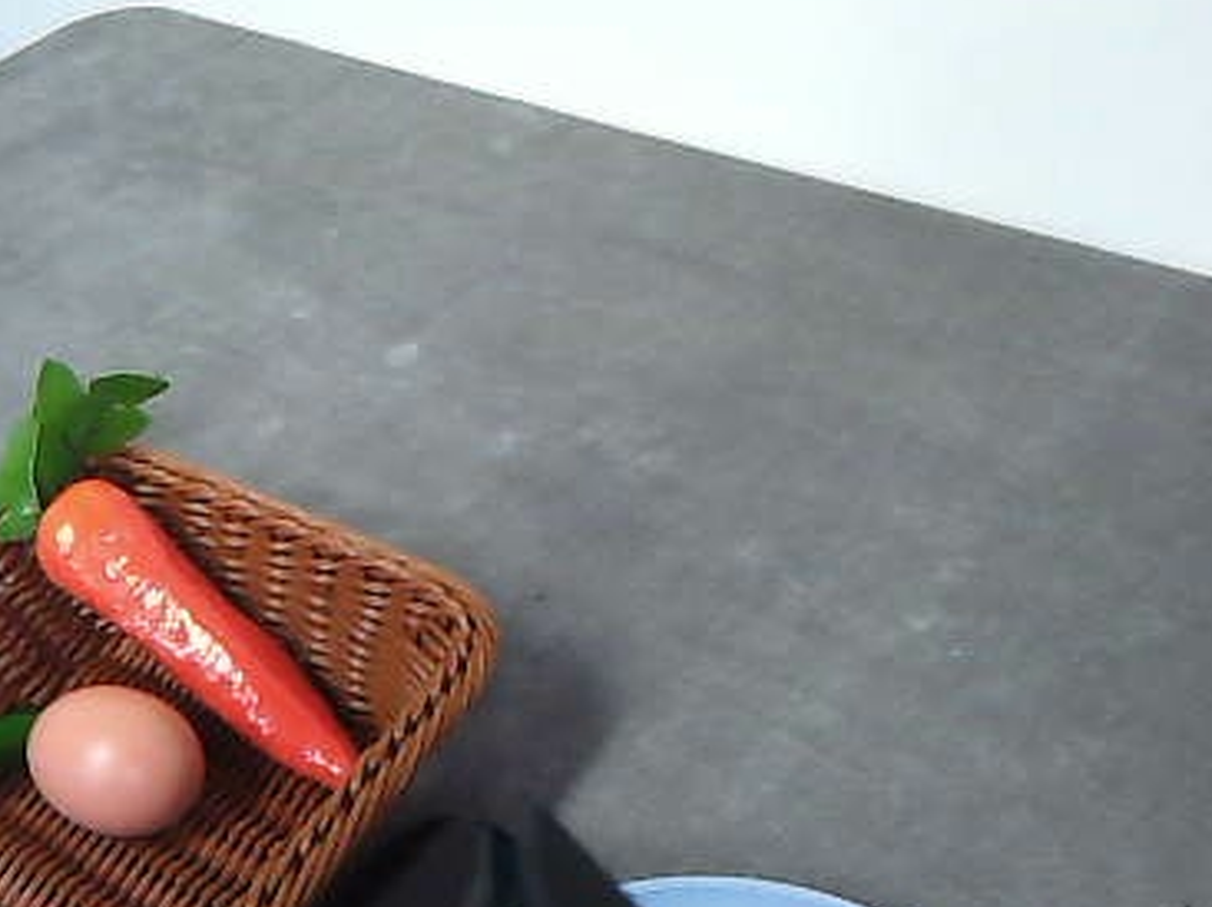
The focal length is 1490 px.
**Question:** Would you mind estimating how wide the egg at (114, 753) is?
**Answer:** Close to 5.1 cm.

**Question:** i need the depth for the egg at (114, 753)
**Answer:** Looks like 44.0 cm.

